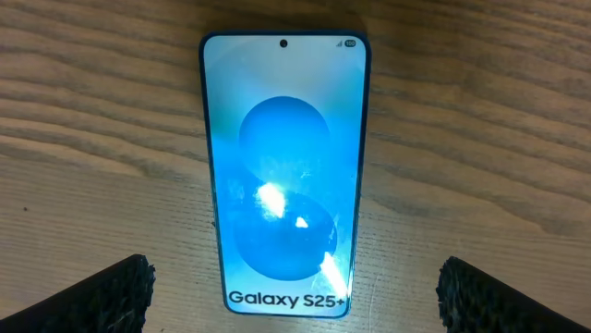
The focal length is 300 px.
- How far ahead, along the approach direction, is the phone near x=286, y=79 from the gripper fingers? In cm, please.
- 6.6 cm
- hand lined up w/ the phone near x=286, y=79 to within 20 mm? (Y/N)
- N
